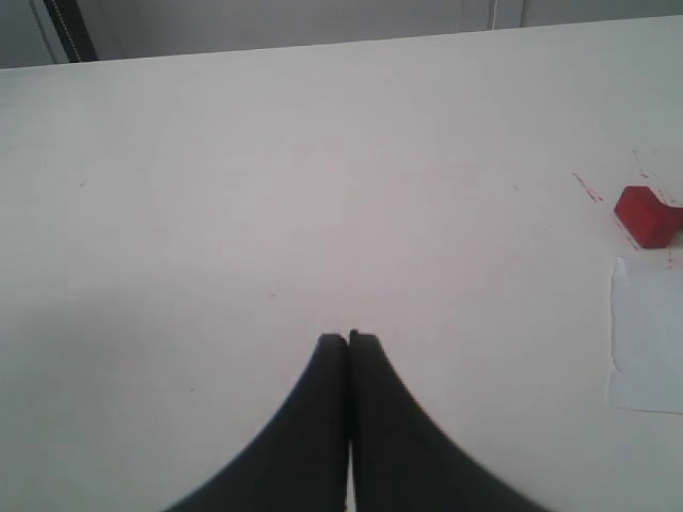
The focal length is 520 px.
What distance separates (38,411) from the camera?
30.5 centimetres

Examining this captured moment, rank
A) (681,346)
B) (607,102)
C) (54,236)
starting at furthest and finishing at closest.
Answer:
(607,102) > (54,236) > (681,346)

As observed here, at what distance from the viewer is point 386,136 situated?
535 mm

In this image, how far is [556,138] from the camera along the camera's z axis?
0.51 meters

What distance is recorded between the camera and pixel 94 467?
0.898 feet

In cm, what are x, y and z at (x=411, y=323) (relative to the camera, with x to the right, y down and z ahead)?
(4.7, 5.9, 34.1)

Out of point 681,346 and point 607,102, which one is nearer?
point 681,346

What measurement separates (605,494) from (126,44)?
3.925 feet

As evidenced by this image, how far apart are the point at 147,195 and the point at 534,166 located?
351 mm

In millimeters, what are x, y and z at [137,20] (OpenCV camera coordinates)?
(-427, -446, 1118)

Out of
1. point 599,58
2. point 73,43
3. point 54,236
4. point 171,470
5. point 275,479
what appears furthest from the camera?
point 73,43

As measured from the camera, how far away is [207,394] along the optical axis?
307 millimetres

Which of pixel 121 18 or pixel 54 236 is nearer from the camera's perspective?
pixel 54 236

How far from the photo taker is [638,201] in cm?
39.9

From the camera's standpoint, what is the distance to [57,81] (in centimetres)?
69.5

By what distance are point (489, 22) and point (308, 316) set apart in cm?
92.9

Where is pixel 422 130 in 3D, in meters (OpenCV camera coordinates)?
(0.085, -0.104, 0.539)

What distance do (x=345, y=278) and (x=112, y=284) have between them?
17.3 cm

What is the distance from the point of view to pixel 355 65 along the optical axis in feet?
2.20

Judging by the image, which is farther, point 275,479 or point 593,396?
point 593,396

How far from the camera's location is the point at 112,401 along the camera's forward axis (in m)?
0.31

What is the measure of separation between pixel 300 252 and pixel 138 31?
0.94 meters

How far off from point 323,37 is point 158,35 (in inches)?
14.02
